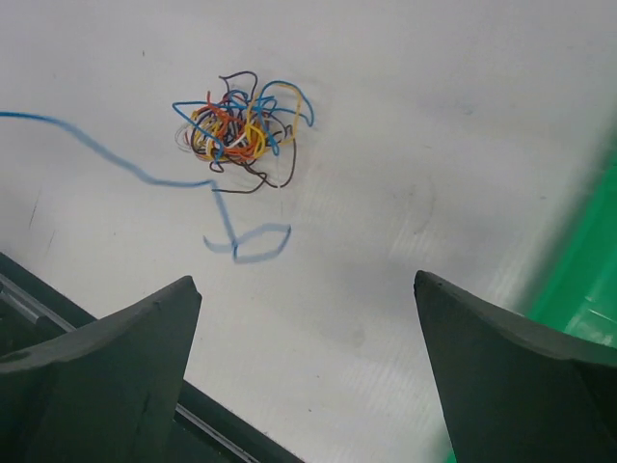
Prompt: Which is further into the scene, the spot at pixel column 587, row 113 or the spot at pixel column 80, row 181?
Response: The spot at pixel column 80, row 181

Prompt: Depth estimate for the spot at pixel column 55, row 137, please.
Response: 41.7 cm

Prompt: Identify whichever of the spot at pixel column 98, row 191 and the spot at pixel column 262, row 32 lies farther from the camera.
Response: The spot at pixel column 98, row 191

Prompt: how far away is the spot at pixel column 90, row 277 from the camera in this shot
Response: 39.3 cm

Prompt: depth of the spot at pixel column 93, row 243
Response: 39.2 cm

